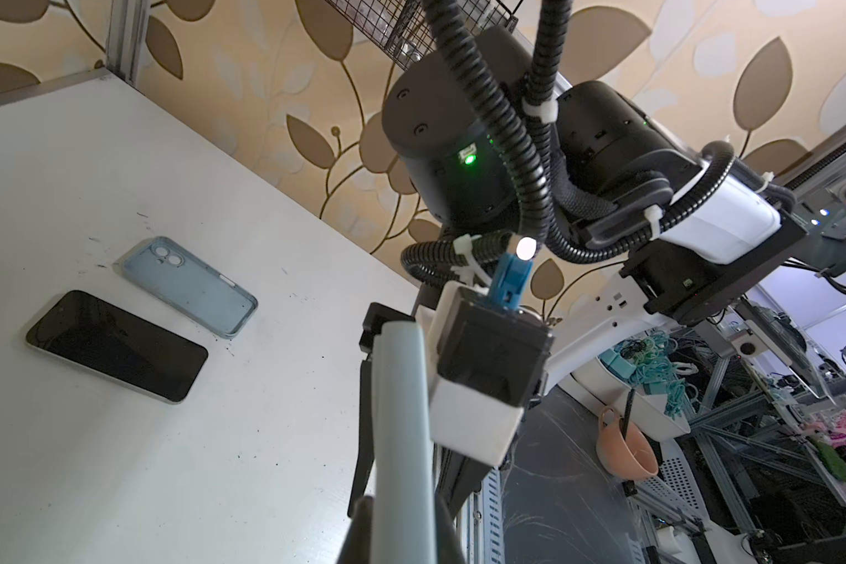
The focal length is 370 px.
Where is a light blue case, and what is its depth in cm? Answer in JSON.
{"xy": [160, 266], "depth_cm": 46.8}
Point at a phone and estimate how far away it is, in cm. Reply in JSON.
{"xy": [87, 330], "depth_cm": 37.5}
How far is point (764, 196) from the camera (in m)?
0.33
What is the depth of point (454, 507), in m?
0.20
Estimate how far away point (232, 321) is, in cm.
48.3
